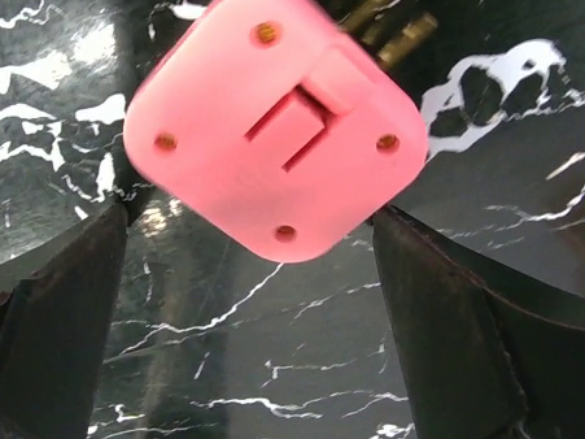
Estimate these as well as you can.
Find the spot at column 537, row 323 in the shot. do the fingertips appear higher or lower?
Higher.
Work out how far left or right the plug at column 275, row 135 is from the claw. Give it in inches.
0.3 inches right.
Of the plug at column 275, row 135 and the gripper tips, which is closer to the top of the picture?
The plug at column 275, row 135.
